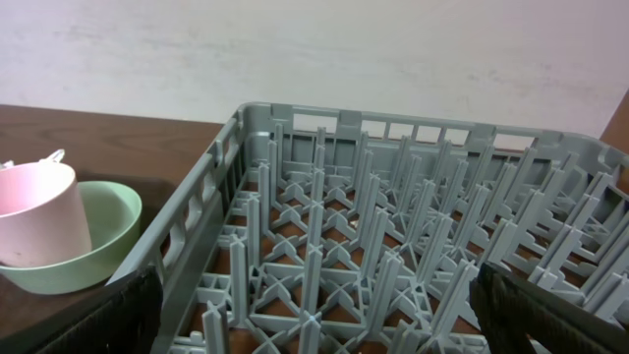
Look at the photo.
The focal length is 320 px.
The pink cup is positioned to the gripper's left.
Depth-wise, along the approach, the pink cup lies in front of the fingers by 126mm.
